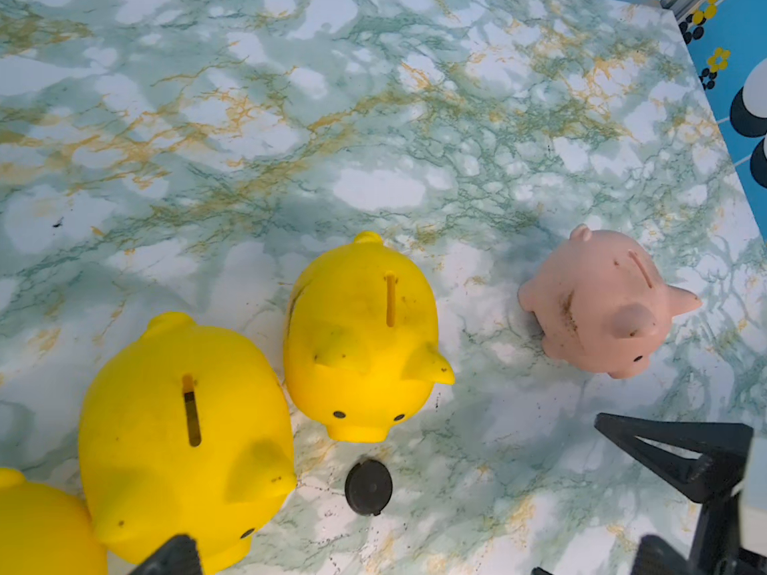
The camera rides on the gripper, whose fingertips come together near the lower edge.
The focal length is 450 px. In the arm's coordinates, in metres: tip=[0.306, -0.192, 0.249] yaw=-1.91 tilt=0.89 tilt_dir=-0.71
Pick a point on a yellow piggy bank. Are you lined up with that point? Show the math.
Yellow piggy bank: pixel (366, 366)
Spot straight below the gripper: (283, 512)
Gap right in the image ≈ 0.034 m
Gap up in the image ≈ 0.068 m
Image right, in the arm's axes = (cos(yaw), sin(yaw)) = (cos(-1.91), sin(-1.91)) = (-0.333, -0.943)
Image up, in the arm's axes = (-sin(yaw), cos(yaw)) = (0.943, -0.333)
Move = gap right × image right + gap up × image up = 0.034 × (-0.333, -0.943) + 0.068 × (0.943, -0.333) = (0.053, -0.055) m
Goal = tip + move = (0.306, -0.192) + (0.053, -0.055) = (0.359, -0.247) m
Length of the move = √(0.053² + (-0.055)²) = 0.076 m
Lined up (within 0.02 m)? 0.076 ≥ 0.02, so no
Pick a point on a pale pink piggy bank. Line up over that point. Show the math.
Pale pink piggy bank: pixel (602, 302)
Spot straight below the gripper: (283, 512)
Gap right in the image ≈ 0.225 m
Gap up in the image ≈ 0.134 m
Image right, in the arm's axes = (cos(yaw), sin(yaw)) = (cos(-1.91), sin(-1.91)) = (-0.333, -0.943)
Image up, in the arm's axes = (-sin(yaw), cos(yaw)) = (0.943, -0.333)
Move = gap right × image right + gap up × image up = 0.225 × (-0.333, -0.943) + 0.134 × (0.943, -0.333) = (0.051, -0.257) m
Goal = tip + move = (0.306, -0.192) + (0.051, -0.257) = (0.357, -0.449) m
Length of the move = √(0.051² + (-0.257)²) = 0.262 m
Already lined up (within 0.02 m)? 0.262 ≥ 0.02, so no
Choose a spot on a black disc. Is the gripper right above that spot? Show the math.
Black disc: pixel (370, 486)
Spot straight below the gripper: (283, 512)
Gap right in the image ≈ 0.074 m
Gap up in the image ≈ 0.010 m
Image right, in the arm's axes = (cos(yaw), sin(yaw)) = (cos(-1.91), sin(-1.91)) = (-0.333, -0.943)
Image up, in the arm's axes = (-sin(yaw), cos(yaw)) = (0.943, -0.333)
Move = gap right × image right + gap up × image up = 0.074 × (-0.333, -0.943) + 0.010 × (0.943, -0.333) = (-0.015, -0.073) m
Goal = tip + move = (0.306, -0.192) + (-0.015, -0.073) = (0.291, -0.265) m
Length of the move = √((-0.015)² + (-0.073)²) = 0.075 m
Lined up (within 0.02 m)? 0.075 ≥ 0.02, so no
